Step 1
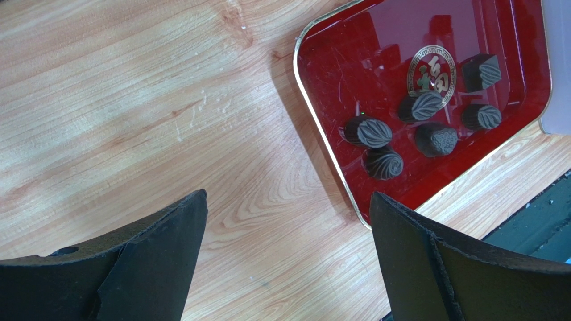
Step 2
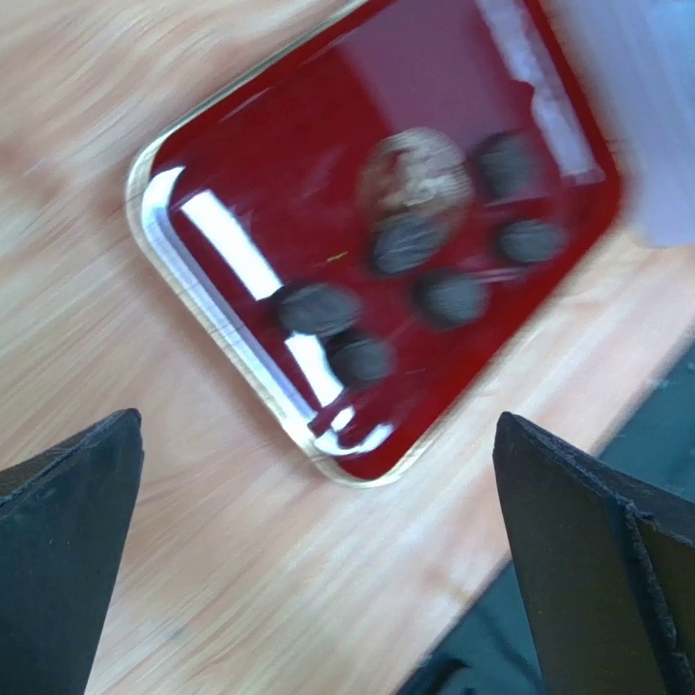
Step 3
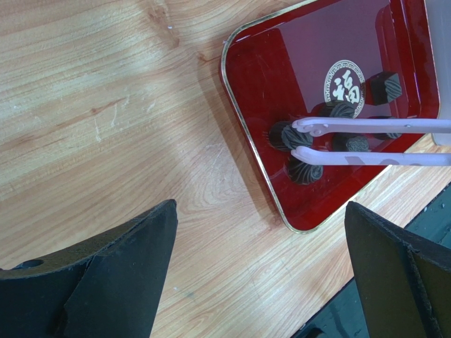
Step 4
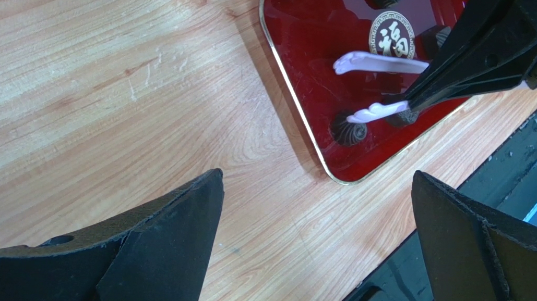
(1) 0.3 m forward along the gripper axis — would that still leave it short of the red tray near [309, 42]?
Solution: no
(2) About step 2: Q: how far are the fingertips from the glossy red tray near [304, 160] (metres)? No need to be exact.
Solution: 0.16
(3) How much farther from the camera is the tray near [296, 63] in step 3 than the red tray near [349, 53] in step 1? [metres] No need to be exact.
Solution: 0.03
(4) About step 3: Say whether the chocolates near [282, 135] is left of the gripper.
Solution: no
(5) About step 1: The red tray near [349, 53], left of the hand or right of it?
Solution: right
